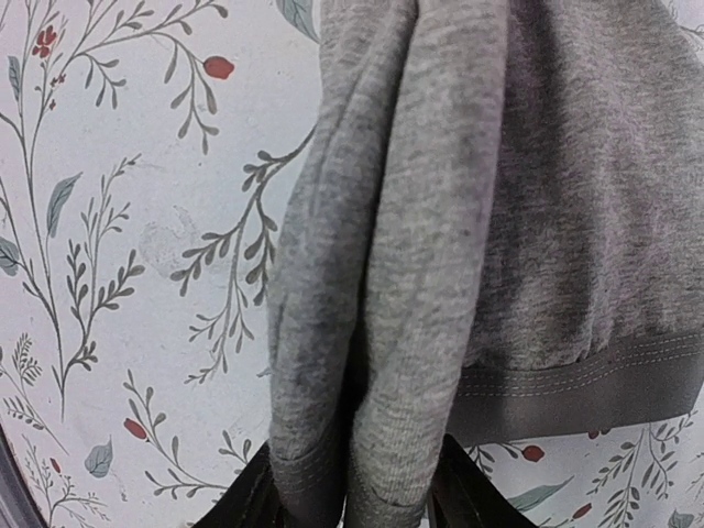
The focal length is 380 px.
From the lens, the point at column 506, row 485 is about 11 cm away.
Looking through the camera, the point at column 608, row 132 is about 8 cm away.
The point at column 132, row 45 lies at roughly 10 cm from the camera.
